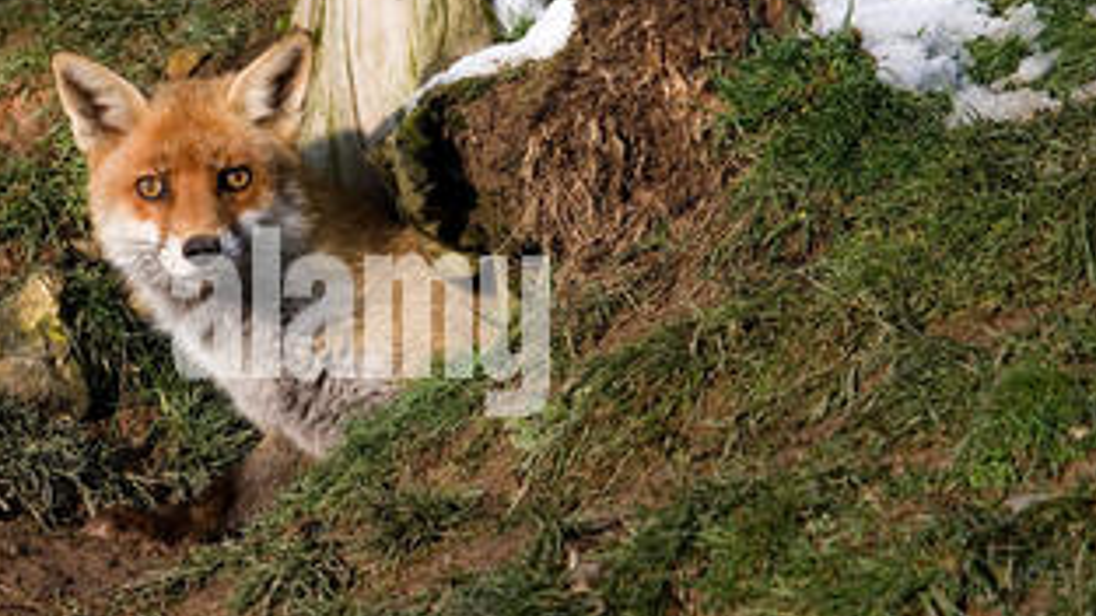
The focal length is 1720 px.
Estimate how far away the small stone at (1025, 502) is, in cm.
380.9
